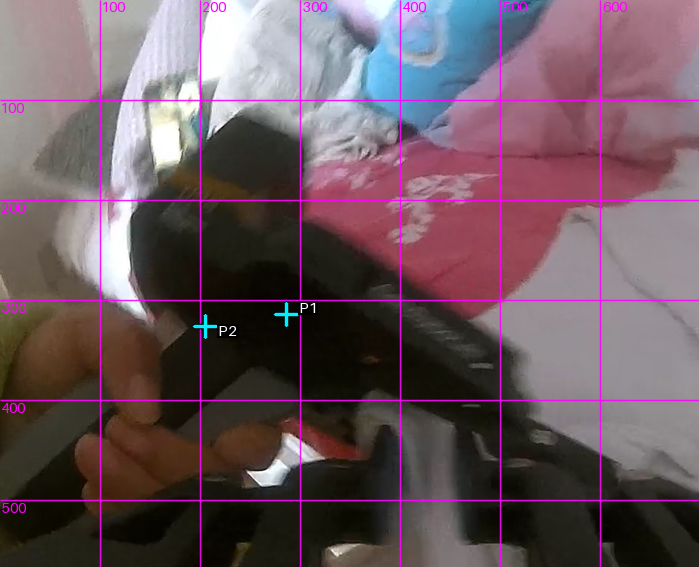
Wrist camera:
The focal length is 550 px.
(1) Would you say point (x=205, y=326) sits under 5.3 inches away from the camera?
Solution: Nope.
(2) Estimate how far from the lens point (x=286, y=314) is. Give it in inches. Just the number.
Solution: 6.1
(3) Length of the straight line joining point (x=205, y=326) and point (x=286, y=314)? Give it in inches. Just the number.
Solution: 1.2
